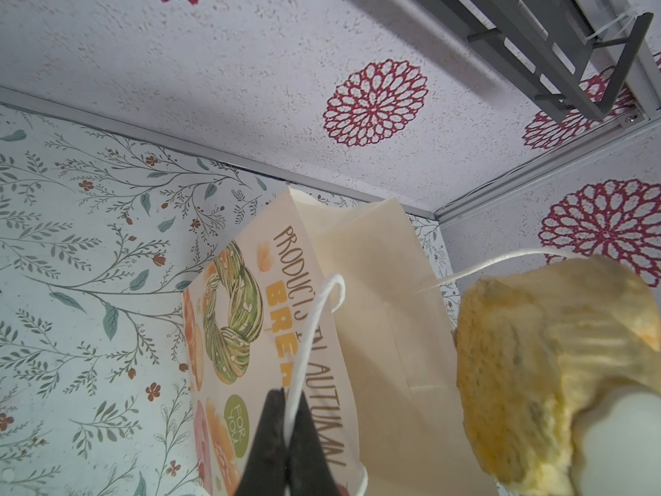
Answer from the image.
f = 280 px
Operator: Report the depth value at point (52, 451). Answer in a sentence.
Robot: Point (52, 451) sits about 0.226 m away.
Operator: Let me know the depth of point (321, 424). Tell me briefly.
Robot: Roughly 0.140 m from the viewpoint.
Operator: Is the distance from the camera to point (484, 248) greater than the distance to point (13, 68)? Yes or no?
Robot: yes
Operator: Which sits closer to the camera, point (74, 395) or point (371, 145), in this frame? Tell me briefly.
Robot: Closer: point (74, 395)
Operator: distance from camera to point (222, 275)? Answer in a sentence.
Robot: It's 0.238 m away.
